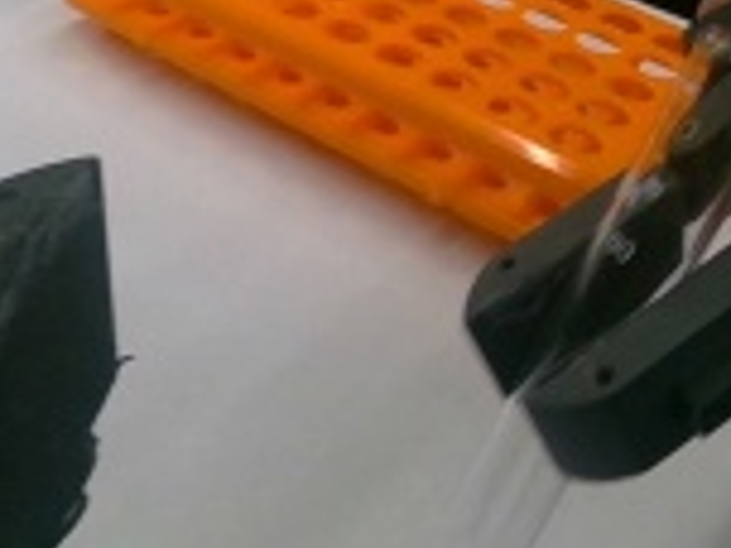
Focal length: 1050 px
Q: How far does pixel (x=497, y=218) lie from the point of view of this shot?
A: 34.1 cm
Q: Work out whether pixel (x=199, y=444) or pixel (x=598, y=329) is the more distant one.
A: pixel (x=199, y=444)
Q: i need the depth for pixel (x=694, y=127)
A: 13.7 cm
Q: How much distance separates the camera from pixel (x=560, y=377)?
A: 14.8 cm
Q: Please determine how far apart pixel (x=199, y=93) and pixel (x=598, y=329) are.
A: 28.3 cm
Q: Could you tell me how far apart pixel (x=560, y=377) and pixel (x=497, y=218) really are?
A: 19.6 cm
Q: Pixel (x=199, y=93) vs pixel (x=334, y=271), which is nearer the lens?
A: pixel (x=334, y=271)
